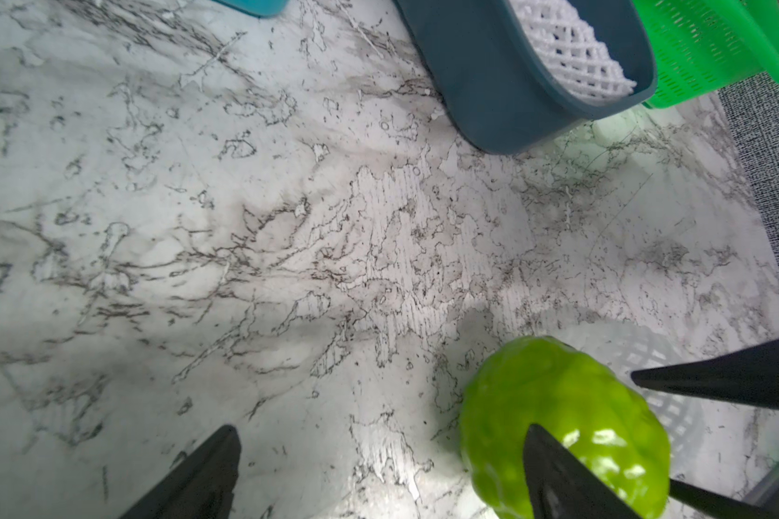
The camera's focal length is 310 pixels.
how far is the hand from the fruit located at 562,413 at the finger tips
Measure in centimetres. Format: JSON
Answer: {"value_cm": 6.5}
